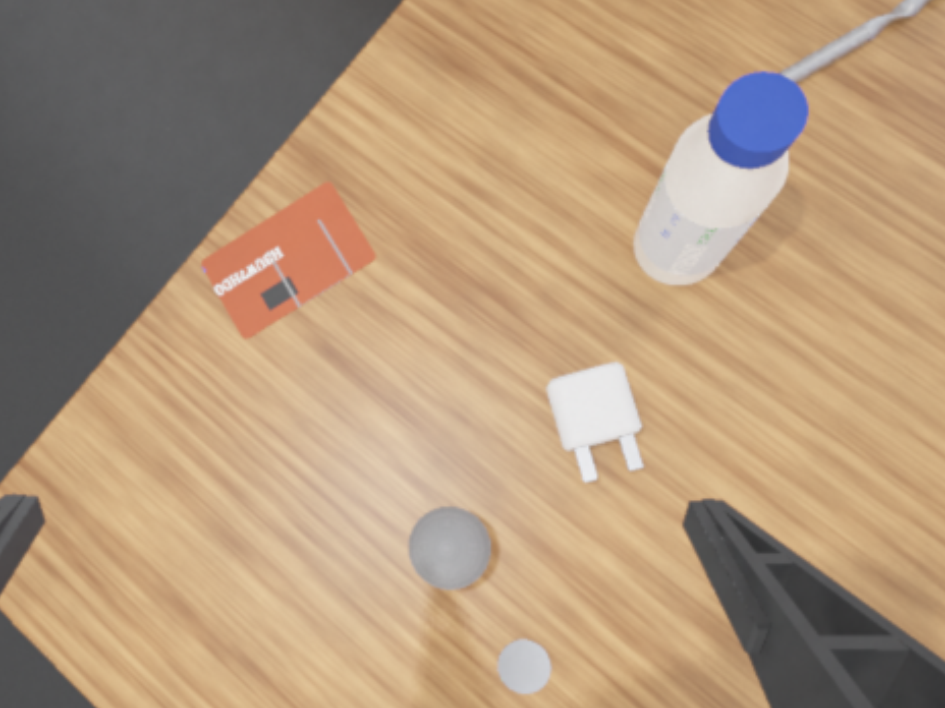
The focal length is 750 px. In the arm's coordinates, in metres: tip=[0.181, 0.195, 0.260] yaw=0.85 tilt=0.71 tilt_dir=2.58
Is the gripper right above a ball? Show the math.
Ball: at (449, 548)
Going straight down, the gripper lands at: (451, 522)
Offset right in the picture ≈ -0.001 m
Offset up in the picture ≈ -0.012 m
Picture right, in the arm's axes = (cos(yaw), sin(yaw)) = (cos(0.85), sin(0.85)) = (0.660, 0.751)
Picture up, in the arm's axes = (-sin(yaw), cos(yaw)) = (-0.751, 0.660)
Move = offset right · picture right + offset up · picture up = -0.001 · (0.660, 0.751) + (-0.012) · (-0.751, 0.660) = (0.008, -0.009) m
New position = tip + move = (0.181, 0.195) + (0.008, -0.009) = (0.189, 0.186) m
Length of the move = √(0.008² + (-0.009)²) = 0.012 m
Lined up (within 0.02 m)? 0.012 < 0.02, so yes
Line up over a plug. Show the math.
Plug: at (595, 414)
Going straight down, the gripper lands at: (451, 522)
Offset right in the picture ≈ 0.068 m
Offset up in the picture ≈ 0.052 m
Picture right, in the arm's axes = (cos(yaw), sin(yaw)) = (cos(0.85), sin(0.85)) = (0.660, 0.751)
Picture up, in the arm's axes = (-sin(yaw), cos(yaw)) = (-0.751, 0.660)
Move = offset right · picture right + offset up · picture up = 0.068 · (0.660, 0.751) + 0.052 · (-0.751, 0.660) = (0.006, 0.085) m
New position = tip + move = (0.181, 0.195) + (0.006, 0.085) = (0.187, 0.280) m
Length of the move = √(0.006² + 0.085²) = 0.085 m
Lined up to begin with (within 0.02 m)? 0.085 ≥ 0.02, so no
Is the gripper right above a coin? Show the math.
Coin: at (524, 666)
Going straight down, the gripper lands at: (451, 522)
Offset right in the picture ≈ 0.032 m
Offset up in the picture ≈ -0.069 m
Picture right, in the arm's axes = (cos(yaw), sin(yaw)) = (cos(0.85), sin(0.85)) = (0.660, 0.751)
Picture up, in the arm's axes = (-sin(yaw), cos(yaw)) = (-0.751, 0.660)
Move = offset right · picture right + offset up · picture up = 0.032 · (0.660, 0.751) + (-0.069) · (-0.751, 0.660) = (0.073, -0.022) m
New position = tip + move = (0.181, 0.195) + (0.073, -0.022) = (0.254, 0.173) m
Length of the move = √(0.073² + (-0.022)²) = 0.076 m
Lined up (within 0.02 m)? 0.076 ≥ 0.02, so no
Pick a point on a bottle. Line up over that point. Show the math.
Bottle: at (719, 178)
Going straight down, the gripper lands at: (451, 522)
Offset right in the picture ≈ 0.105 m
Offset up in the picture ≈ 0.129 m
Picture right, in the arm's axes = (cos(yaw), sin(yaw)) = (cos(0.85), sin(0.85)) = (0.660, 0.751)
Picture up, in the arm's axes = (-sin(yaw), cos(yaw)) = (-0.751, 0.660)
Move = offset right · picture right + offset up · picture up = 0.105 · (0.660, 0.751) + 0.129 · (-0.751, 0.660) = (-0.028, 0.164) m
New position = tip + move = (0.181, 0.195) + (-0.028, 0.164) = (0.153, 0.359) m
Length of the move = √((-0.028)² + 0.164²) = 0.166 m
Lined up to begin with (within 0.02 m)? 0.166 ≥ 0.02, so no
